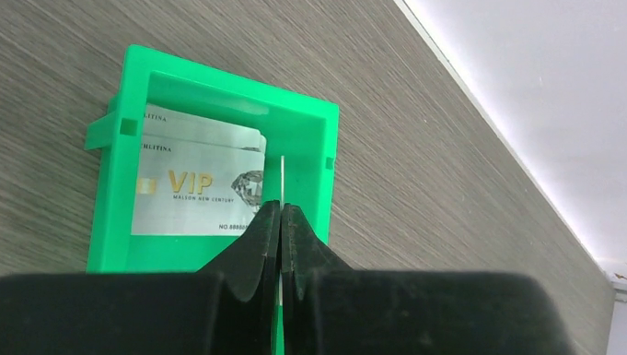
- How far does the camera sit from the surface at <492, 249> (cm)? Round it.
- Estimated at 51 cm.
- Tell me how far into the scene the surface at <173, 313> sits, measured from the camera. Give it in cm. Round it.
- Estimated at 4 cm.
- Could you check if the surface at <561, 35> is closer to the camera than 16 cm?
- no
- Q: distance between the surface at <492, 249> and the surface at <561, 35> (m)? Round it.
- Roughly 0.25 m.
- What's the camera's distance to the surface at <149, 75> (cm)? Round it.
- Close to 16 cm.
